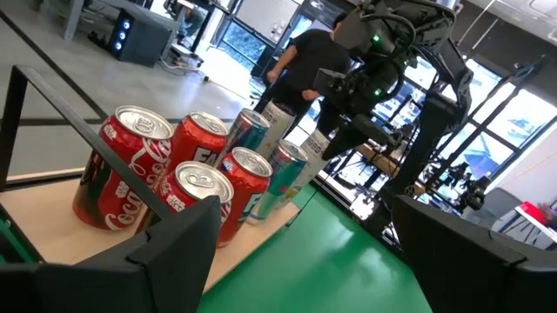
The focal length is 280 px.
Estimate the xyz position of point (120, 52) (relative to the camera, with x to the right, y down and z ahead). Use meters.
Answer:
(-1.781, -1.183, 3.094)

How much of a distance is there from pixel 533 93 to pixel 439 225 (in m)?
4.982

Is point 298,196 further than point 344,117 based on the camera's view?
Yes

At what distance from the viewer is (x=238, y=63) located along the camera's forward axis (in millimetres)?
5108

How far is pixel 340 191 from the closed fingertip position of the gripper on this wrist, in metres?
0.819

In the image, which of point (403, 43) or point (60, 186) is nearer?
point (60, 186)

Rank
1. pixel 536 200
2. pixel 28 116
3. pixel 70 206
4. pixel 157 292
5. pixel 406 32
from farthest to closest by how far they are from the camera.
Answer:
pixel 536 200 > pixel 28 116 > pixel 406 32 > pixel 70 206 > pixel 157 292

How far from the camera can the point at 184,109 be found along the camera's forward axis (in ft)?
9.955

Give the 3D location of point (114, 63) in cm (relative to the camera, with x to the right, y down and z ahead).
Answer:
(-181.1, -104.6, 303.2)

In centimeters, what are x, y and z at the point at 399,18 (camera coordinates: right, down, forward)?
(16.2, -19.3, 38.4)

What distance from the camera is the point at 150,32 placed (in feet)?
10.559

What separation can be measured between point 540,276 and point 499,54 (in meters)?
5.190

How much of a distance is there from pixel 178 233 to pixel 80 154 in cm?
196.5

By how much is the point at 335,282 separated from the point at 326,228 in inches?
6.77

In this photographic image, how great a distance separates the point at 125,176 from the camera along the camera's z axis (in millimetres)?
184

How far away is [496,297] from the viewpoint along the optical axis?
0.202 feet

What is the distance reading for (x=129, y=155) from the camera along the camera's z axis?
252 mm

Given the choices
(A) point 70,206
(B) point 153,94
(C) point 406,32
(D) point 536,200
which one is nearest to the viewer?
(A) point 70,206

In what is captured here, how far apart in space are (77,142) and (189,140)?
1807 millimetres

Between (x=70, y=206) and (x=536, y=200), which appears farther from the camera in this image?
(x=536, y=200)

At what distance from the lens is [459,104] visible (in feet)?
1.865

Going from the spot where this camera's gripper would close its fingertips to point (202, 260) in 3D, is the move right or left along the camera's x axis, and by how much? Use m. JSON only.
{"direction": "left", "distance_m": 0.035}

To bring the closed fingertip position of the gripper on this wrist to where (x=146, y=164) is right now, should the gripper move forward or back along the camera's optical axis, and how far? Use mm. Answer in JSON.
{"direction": "forward", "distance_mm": 155}

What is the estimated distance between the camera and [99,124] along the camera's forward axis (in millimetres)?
1984

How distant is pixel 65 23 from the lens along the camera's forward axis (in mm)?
2875

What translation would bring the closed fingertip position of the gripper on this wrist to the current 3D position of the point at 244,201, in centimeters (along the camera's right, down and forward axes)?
(-5.2, 2.9, 21.6)

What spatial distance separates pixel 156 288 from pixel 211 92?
4.210m
